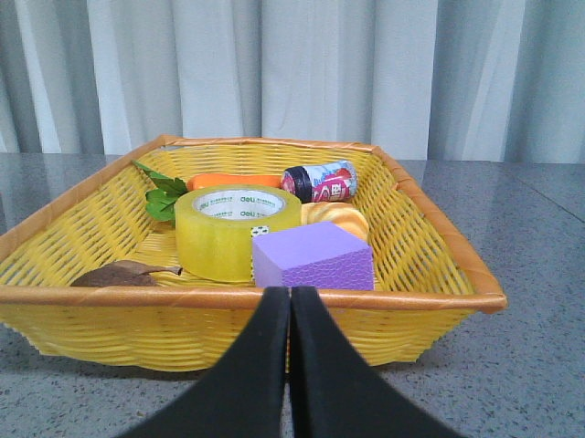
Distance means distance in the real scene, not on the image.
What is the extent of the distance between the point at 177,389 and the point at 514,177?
1.897 feet

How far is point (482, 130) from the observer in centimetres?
72.6

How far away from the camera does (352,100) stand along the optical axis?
28.60 inches

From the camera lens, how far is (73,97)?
2.380 feet

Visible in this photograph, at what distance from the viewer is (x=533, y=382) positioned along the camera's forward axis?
10.65 inches

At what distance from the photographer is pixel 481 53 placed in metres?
0.673

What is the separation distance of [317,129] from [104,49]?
346 millimetres

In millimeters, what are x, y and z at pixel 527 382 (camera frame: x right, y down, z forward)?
(142, 104, 271)

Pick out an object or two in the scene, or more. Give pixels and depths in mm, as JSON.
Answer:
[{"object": "purple block", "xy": [316, 257], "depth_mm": 258}, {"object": "yellow woven plastic basket", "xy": [430, 246], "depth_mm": 313}, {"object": "translucent yellow plastic tape roll", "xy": [228, 234], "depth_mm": 339}]

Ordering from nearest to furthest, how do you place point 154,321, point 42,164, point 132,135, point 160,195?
point 154,321 < point 160,195 < point 42,164 < point 132,135

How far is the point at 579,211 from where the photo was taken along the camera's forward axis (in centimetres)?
53.9

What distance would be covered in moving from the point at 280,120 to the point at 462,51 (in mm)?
298

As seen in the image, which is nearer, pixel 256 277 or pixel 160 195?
pixel 256 277

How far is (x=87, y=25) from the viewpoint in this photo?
0.678m

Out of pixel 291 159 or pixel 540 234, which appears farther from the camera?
pixel 291 159

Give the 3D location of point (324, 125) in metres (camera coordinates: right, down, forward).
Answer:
(0.057, -0.133, 0.723)

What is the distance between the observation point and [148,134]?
2.460ft

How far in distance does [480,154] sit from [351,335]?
0.600m
